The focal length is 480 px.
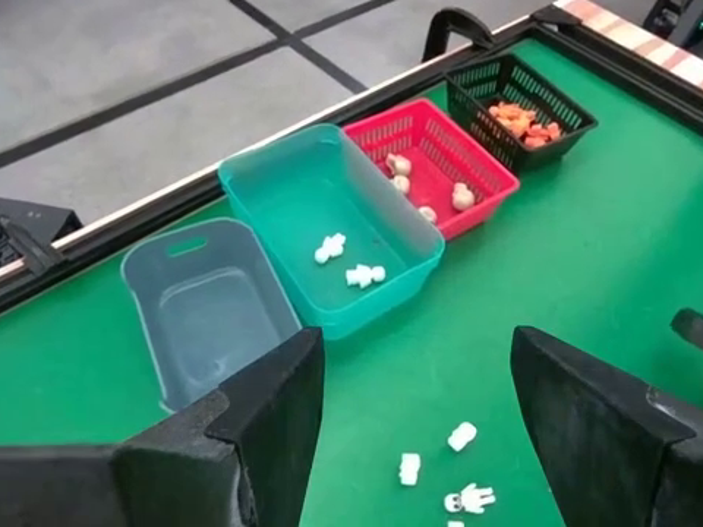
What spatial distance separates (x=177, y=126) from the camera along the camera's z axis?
1816mm

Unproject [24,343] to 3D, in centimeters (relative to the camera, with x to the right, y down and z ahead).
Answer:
(-26.1, 6.4, 38.9)

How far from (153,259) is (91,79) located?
1917mm

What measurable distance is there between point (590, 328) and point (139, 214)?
0.432 metres

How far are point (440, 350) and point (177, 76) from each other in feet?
6.446

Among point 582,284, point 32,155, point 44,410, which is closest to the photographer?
point 44,410

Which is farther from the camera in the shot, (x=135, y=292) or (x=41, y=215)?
(x=41, y=215)

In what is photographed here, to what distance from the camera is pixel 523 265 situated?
465 mm

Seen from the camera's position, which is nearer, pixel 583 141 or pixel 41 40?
pixel 583 141

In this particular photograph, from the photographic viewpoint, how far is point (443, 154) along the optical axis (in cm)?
51.3

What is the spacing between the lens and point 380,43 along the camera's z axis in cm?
226.1

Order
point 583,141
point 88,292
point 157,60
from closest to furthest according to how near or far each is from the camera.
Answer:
point 88,292 → point 583,141 → point 157,60

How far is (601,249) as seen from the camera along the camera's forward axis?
19.01 inches

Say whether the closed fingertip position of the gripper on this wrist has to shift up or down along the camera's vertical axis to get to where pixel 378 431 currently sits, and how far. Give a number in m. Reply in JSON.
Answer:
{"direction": "down", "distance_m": 0.110}

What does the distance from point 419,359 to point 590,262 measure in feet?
0.707

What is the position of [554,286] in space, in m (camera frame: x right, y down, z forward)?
(0.198, 0.022, 0.453)

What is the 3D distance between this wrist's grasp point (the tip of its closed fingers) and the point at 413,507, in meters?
0.277

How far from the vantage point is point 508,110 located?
1.909 feet

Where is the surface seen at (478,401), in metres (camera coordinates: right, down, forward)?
(0.104, 0.113, 0.383)

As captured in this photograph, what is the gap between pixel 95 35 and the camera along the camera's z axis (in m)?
2.113

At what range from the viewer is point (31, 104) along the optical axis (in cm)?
183.1

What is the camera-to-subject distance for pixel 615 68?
25.86 inches

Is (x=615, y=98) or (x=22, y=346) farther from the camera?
(x=615, y=98)

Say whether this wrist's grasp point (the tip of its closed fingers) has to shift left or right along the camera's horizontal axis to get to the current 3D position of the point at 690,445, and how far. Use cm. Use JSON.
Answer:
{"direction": "right", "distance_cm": 2.5}

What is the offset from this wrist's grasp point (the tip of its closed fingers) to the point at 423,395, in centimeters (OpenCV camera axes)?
(4.4, 8.8, 27.5)

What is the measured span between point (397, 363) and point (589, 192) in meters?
0.315

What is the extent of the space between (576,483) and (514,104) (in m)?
0.598
